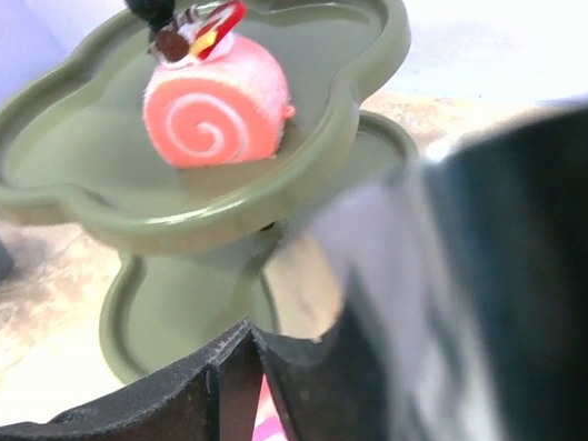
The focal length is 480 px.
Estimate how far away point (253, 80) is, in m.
0.195
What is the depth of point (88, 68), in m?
0.301
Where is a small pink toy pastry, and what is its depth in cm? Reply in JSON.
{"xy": [218, 110], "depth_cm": 19.7}
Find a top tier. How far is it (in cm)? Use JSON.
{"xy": [65, 166], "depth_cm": 24.7}
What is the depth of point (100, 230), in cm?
19.7
